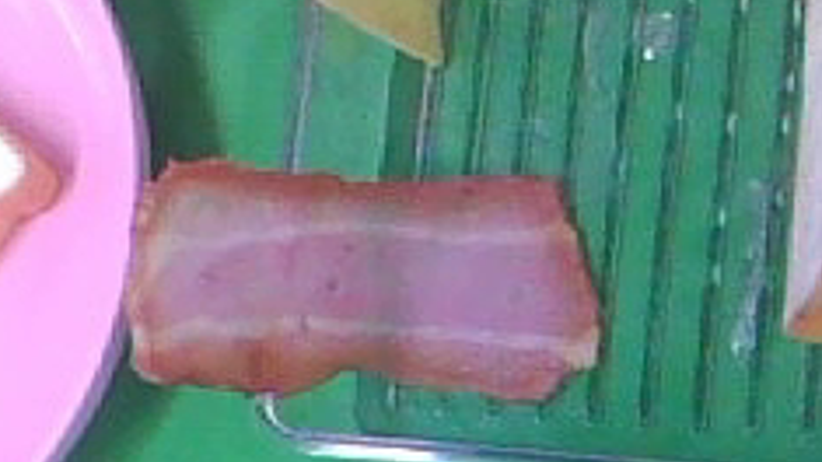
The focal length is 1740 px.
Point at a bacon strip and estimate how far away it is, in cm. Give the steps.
Pixel: (274, 281)
Opposite edges: (360, 368), (370, 183)
Apparent size = √((370 - 360)² + (368 - 183)²) = 185 px
Actual size ≈ 4.0 cm
Distance = focal length · actual size / apparent size = 1740 · 4.0 / 185 = 37.6 cm
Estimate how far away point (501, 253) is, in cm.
36.5
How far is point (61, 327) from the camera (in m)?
0.408
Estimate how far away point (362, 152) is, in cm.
39.7
